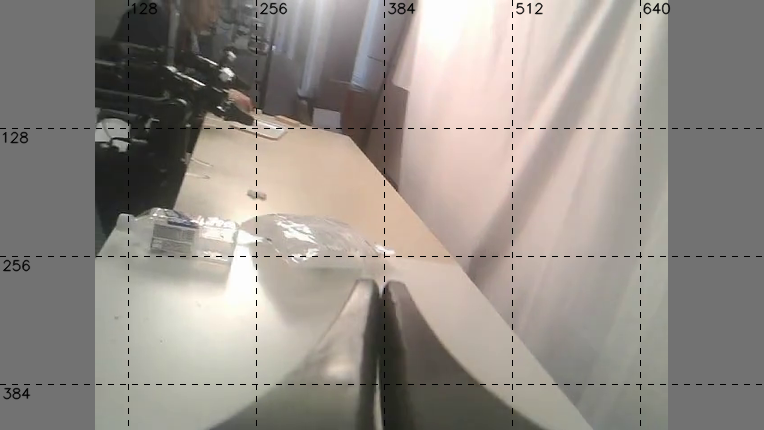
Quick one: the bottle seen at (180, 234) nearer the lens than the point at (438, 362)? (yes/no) no
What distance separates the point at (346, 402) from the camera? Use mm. 64 millimetres
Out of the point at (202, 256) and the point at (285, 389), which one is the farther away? the point at (202, 256)
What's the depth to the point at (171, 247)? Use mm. 640 millimetres
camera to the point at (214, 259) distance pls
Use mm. 655 millimetres
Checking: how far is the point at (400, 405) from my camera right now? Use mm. 65 millimetres
